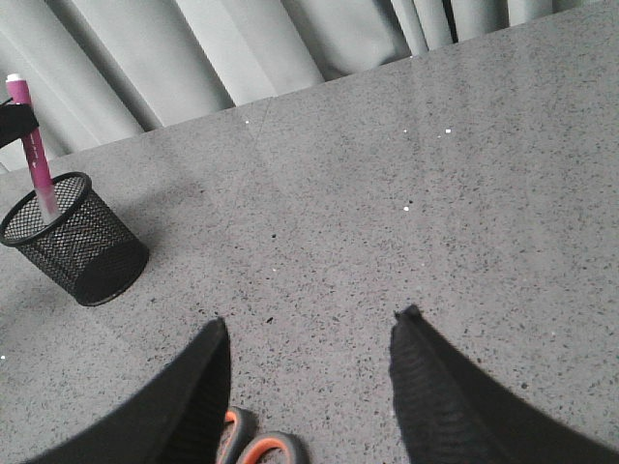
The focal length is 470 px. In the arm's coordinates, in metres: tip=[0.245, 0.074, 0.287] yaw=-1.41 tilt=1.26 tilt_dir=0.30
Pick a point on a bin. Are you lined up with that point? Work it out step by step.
Bin: at (78, 246)
Spot straight below the gripper: below the image
Error right in the image ≈ -0.255 m
Error up in the image ≈ 0.234 m
Image right, in the arm's axes = (cos(yaw), sin(yaw)) = (cos(-1.41), sin(-1.41)) = (0.160, -0.987)
Image up, in the arm's axes = (-sin(yaw), cos(yaw)) = (0.987, 0.160)
Move = error right × image right + error up × image up = -0.255 × (0.160, -0.987) + 0.234 × (0.987, 0.160) = (0.190, 0.289) m
Target = tip + move = (0.245, 0.074) + (0.190, 0.289) = (0.435, 0.363) m
Length of the move = √(0.190² + 0.289²) = 0.346 m
Lined up (within 0.02 m)? 0.346 ≥ 0.02, so no
